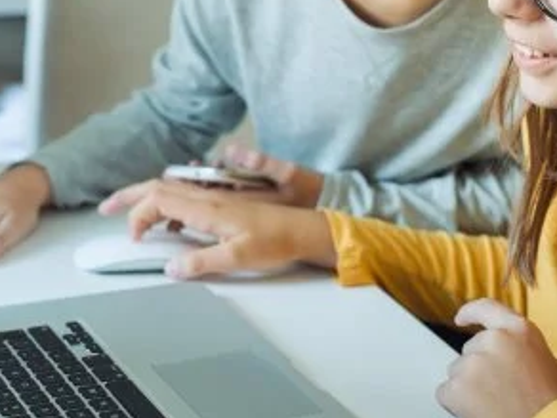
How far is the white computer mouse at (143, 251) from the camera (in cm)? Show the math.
Opposite edges: (77, 247), (213, 243)
True size ≈ 11.0 cm
Apparent size = √((213 - 77)² + (247 - 243)²) = 136 px
Focal length ≈ 1590 px
Depth = focal length · true size / apparent size = 1590 · 11.0 / 136 = 128.6 cm
